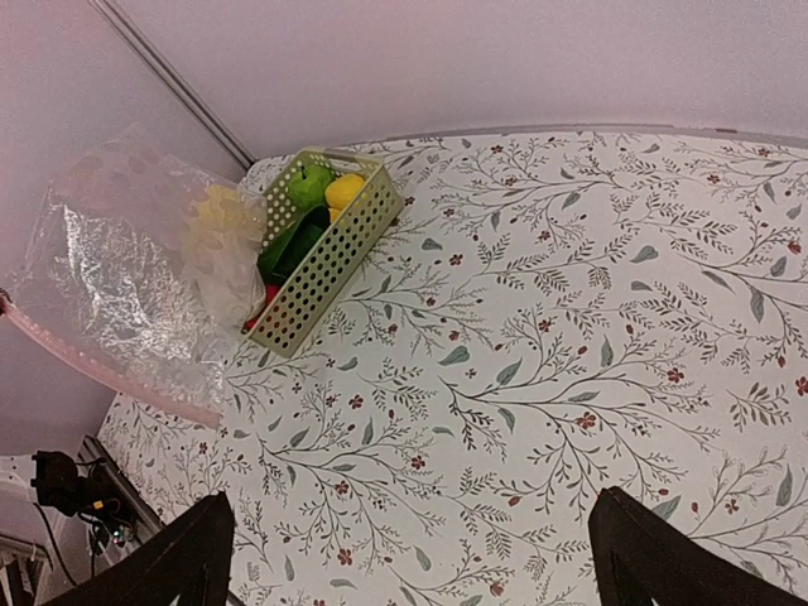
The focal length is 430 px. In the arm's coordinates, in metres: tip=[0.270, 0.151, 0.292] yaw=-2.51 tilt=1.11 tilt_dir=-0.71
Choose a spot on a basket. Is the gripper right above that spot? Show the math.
Basket: at (287, 321)
Where the gripper would land: (555, 542)
Error right in the picture ≈ -0.271 m
Error up in the picture ≈ 0.269 m
Picture right, in the arm's axes = (cos(yaw), sin(yaw)) = (cos(-2.51), sin(-2.51)) = (-0.807, -0.590)
Picture up, in the arm's axes = (-sin(yaw), cos(yaw)) = (0.590, -0.807)
Move = error right × picture right + error up × picture up = -0.271 × (-0.807, -0.590) + 0.269 × (0.590, -0.807) = (0.377, -0.057) m
Target = tip + move = (0.270, 0.151) + (0.377, -0.057) = (0.647, 0.094) m
Length of the move = √(0.377² + (-0.057)²) = 0.381 m
Lined up (within 0.02 m)? 0.381 ≥ 0.02, so no
